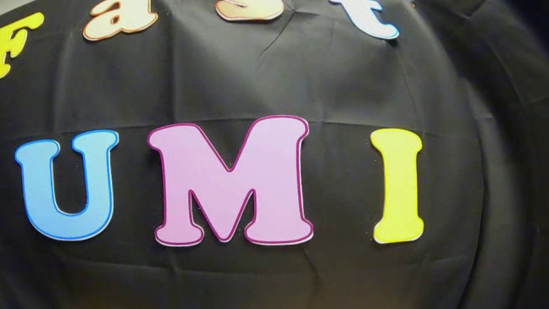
Which has the lower depth value, pixel (x=3, y=175) or pixel (x=86, y=12)?
Pixel (x=3, y=175)

From the camera, how far is pixel (x=154, y=39)?
25.0 inches

Distance from pixel (x=86, y=12) to pixel (x=209, y=174)?
29.4 inches

Give me the depth of pixel (x=185, y=170).
23.0 inches

Distance between pixel (x=154, y=39) and pixel (x=400, y=217) please
31.9 inches

distance from camera to pixel (x=182, y=161)?
23.1 inches

I want to know how far pixel (x=3, y=175) is from pixel (x=185, y=170).
22.8 inches

